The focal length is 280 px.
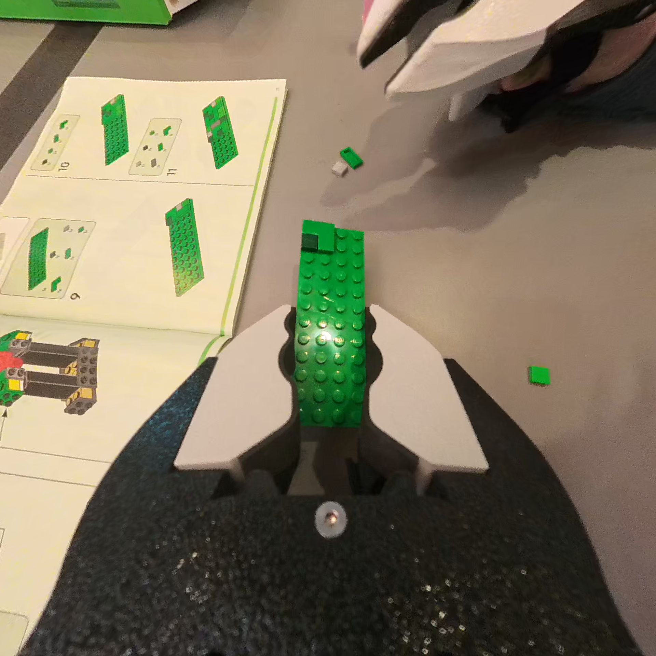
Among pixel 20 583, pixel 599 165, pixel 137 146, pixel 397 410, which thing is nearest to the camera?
pixel 397 410

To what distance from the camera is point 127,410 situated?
126 millimetres

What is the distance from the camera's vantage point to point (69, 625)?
0.134 feet

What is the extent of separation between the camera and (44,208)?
18.2cm

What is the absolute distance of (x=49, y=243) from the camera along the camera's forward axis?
0.173 metres

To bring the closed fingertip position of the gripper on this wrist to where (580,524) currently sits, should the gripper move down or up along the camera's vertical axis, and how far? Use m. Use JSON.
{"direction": "down", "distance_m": 0.047}

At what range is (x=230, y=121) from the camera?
19.9 centimetres

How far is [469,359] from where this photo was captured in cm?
14.1

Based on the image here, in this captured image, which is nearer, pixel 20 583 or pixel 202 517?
pixel 202 517

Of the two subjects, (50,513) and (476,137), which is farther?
(476,137)

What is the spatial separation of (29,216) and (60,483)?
0.561 ft

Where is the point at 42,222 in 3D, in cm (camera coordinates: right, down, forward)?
(-18.5, -6.8, 17.8)

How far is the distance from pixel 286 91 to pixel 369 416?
0.805 feet

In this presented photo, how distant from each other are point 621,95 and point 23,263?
37.7 centimetres

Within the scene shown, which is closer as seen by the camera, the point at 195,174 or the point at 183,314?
the point at 183,314

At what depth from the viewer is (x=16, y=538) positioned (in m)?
0.122

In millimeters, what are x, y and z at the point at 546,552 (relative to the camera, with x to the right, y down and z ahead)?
(39, 40, 49)

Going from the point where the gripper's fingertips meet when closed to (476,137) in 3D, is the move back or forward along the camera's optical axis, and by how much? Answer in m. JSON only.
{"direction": "forward", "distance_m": 0.042}

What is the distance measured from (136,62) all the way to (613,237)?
37.1 cm

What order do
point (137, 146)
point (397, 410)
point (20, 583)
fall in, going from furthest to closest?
1. point (137, 146)
2. point (20, 583)
3. point (397, 410)

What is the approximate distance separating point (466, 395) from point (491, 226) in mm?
131

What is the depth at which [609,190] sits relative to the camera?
16.8 centimetres

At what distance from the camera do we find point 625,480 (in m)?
0.121

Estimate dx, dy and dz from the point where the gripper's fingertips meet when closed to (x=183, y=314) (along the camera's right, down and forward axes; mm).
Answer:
(-81, 2, 10)

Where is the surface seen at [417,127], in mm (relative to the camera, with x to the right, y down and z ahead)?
(62, -139, 191)

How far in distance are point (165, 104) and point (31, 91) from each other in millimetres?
120

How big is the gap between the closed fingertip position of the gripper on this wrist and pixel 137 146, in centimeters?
18.9
